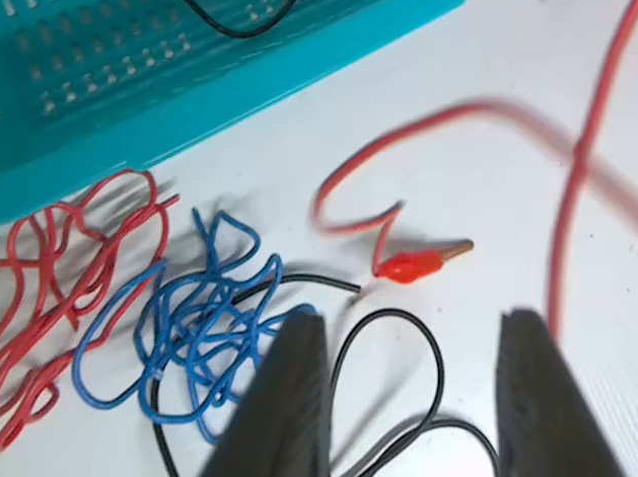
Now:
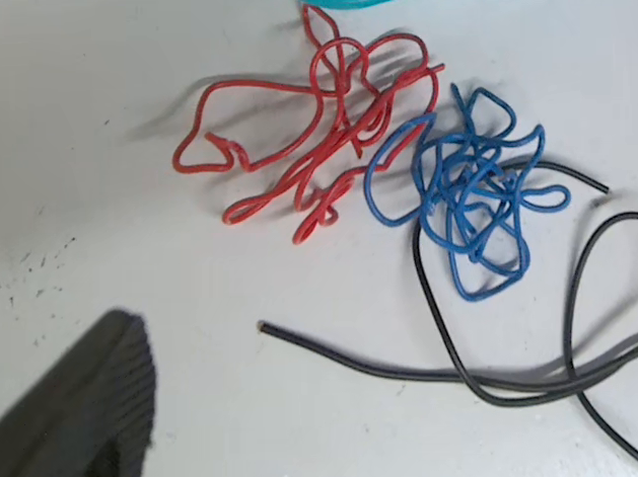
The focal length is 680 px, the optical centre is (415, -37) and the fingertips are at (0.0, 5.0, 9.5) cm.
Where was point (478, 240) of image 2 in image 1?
[218, 385]
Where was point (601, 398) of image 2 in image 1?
out of view
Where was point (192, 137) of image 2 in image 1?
out of view
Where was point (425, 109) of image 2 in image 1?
[153, 256]
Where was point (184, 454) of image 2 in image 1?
out of view
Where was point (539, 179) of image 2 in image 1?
[284, 298]
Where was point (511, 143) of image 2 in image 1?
[247, 275]
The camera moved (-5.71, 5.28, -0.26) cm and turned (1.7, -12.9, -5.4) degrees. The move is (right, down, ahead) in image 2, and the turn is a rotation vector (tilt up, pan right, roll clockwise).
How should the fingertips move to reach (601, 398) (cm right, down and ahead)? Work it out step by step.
Match in image 1: out of view, so can't triangulate
Estimated depth: about 28.2 cm
Right of the camera: about 7.7 cm
Down from the camera: about 16.9 cm
From the fingertips = (right, down, depth) - fingertips = (7.7, 16.9, 28.2) - (0.0, 5.0, 9.5) = (7.7, 11.9, 18.7) cm
Between the fingers? no
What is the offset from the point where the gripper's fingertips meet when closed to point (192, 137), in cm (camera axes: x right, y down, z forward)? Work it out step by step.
Match in image 1: out of view, so can't triangulate
Estimated depth: about 28.0 cm
Right of the camera: about -9.2 cm
Down from the camera: about 6.7 cm
From the fingertips = (right, down, depth) - fingertips = (-9.2, 6.7, 28.0) - (0.0, 5.0, 9.5) = (-9.2, 1.7, 18.5) cm
Between the fingers? no
